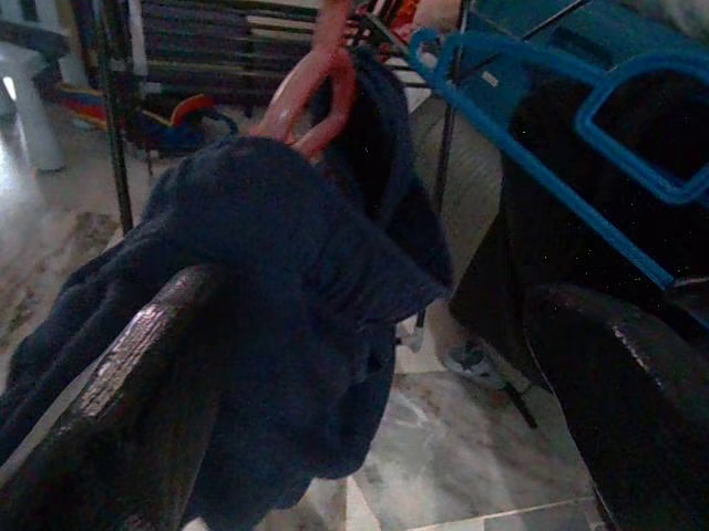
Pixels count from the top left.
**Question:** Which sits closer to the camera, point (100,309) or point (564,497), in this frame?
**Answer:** Point (100,309)

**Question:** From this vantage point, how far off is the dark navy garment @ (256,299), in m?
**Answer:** 0.109 meters

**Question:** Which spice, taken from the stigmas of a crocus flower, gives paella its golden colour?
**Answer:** Saffron

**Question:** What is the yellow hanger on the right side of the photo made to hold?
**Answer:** Clothes, but that hanger is blue

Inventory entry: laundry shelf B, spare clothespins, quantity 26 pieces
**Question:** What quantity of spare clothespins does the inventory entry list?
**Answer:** 26 pieces

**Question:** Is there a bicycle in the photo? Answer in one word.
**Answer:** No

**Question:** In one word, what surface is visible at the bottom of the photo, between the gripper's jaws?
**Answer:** Floor

